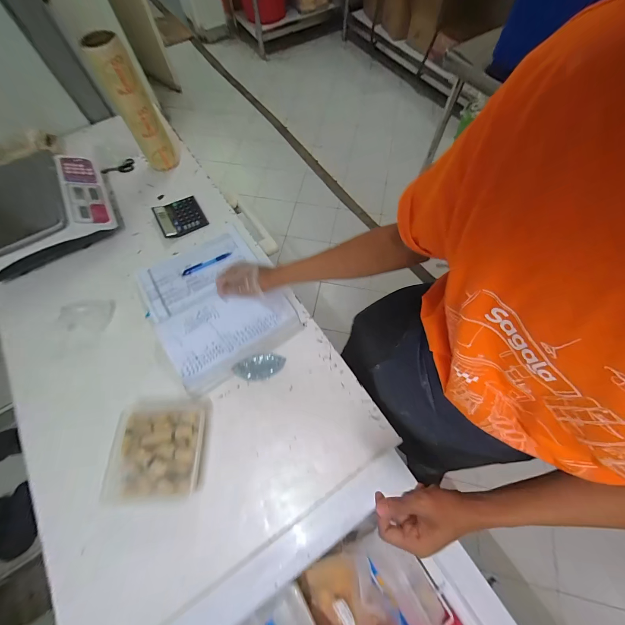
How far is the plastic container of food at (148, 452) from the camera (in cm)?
53.3
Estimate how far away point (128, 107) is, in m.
0.70
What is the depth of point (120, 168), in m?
0.88
